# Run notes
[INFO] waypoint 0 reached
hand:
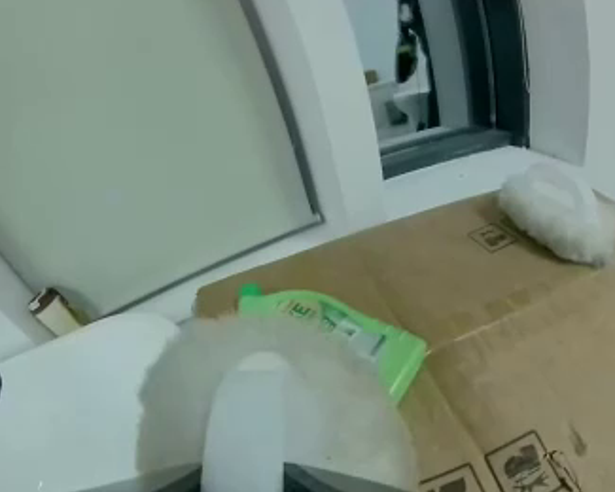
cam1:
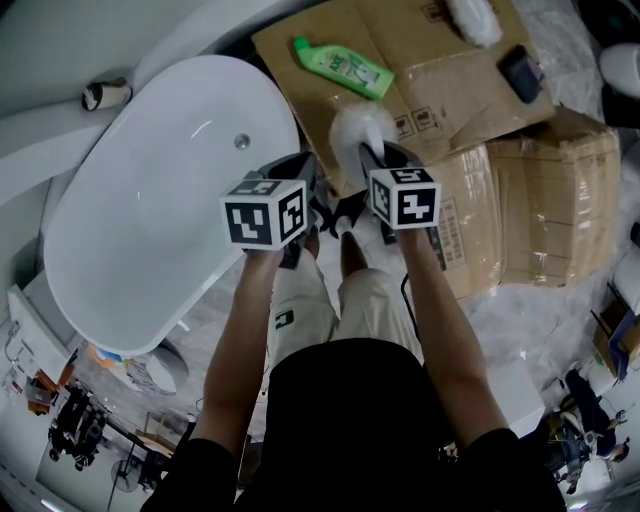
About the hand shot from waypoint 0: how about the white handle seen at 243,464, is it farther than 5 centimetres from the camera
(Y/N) Y
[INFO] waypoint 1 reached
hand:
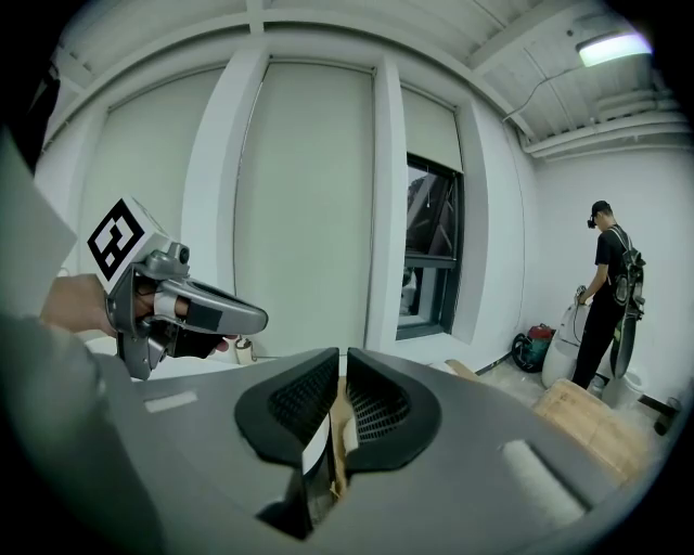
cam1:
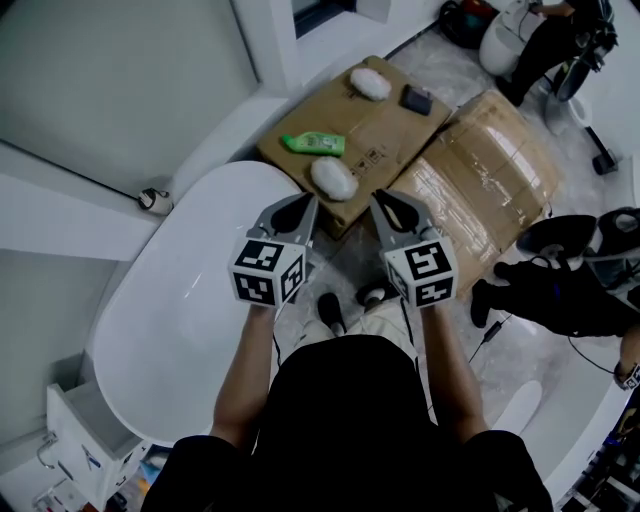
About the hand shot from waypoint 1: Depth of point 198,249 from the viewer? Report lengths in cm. 60.5
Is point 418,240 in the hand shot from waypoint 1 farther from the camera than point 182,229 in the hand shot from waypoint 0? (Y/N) Y
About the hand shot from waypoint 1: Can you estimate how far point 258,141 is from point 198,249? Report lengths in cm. 68.0
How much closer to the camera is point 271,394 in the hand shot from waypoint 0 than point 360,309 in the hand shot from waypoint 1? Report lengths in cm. 90.2
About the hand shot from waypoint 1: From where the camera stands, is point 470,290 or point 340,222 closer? point 340,222
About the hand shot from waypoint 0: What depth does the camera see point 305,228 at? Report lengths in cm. 77.0
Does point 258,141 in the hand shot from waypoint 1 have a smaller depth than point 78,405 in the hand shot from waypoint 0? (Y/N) N
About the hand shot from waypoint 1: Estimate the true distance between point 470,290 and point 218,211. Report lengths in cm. 171.7
